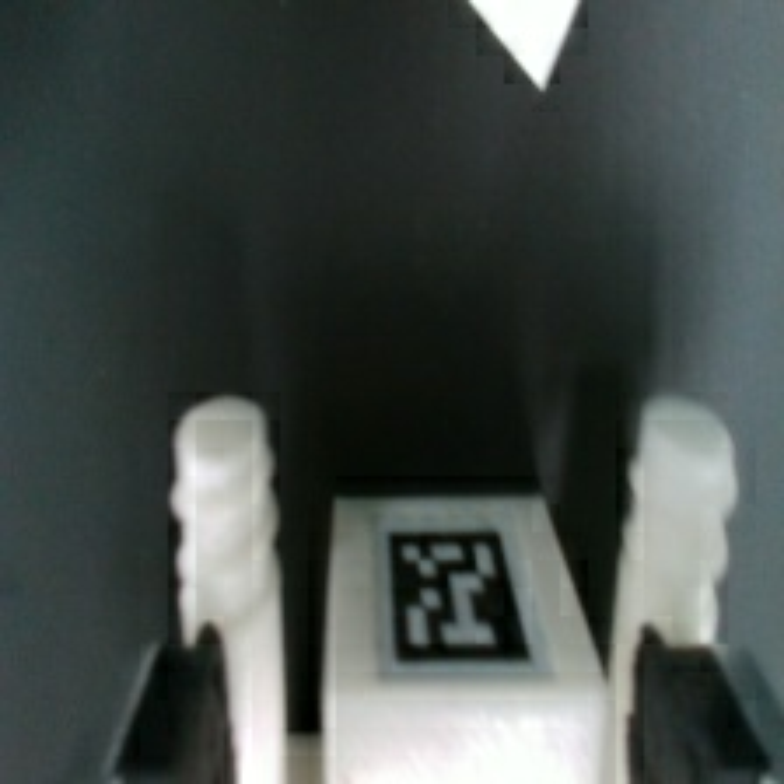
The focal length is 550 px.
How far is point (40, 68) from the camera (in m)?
0.086
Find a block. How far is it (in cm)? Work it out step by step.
Location: (460, 649)
Opposite edges: (327, 640), (589, 640)
Span in the image = 589 - 327 = 262 px
True span: about 3.3 cm
Depth = focal length * true span / span in the image = 550 * 3.3 / 262 = 6.9 cm
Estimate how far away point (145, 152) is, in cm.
9.0
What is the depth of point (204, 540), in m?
0.073
